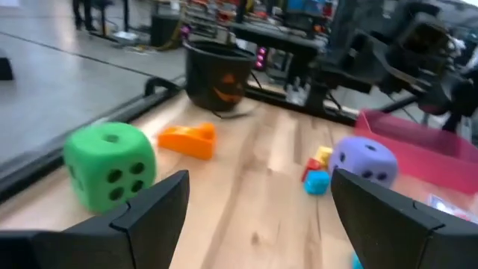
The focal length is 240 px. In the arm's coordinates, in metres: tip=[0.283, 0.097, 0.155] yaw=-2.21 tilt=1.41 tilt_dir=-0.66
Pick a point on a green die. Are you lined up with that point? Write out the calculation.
Green die: pixel (110, 164)
Where the gripper would land if it went straight down: below the picture
Error right in the picture: about -0.131 m
Error up in the picture: about 0.116 m
Picture right, in the arm's axes = (cos(yaw), sin(yaw)) = (cos(-2.21), sin(-2.21)) = (-0.597, -0.803)
Picture up, in the arm's axes = (-sin(yaw), cos(yaw)) = (0.803, -0.597)
Move = error right * picture right + error up * picture up = -0.131 * (-0.597, -0.803) + 0.116 * (0.803, -0.597) = (0.171, 0.036) m
Goal = tip + move = (0.283, 0.097) + (0.171, 0.036) = (0.454, 0.133) m
Distance to move = sqrt(0.171^2 + 0.036^2) = 0.175 m
Lined up (within 0.02 m)? 0.175 >= 0.02, so no
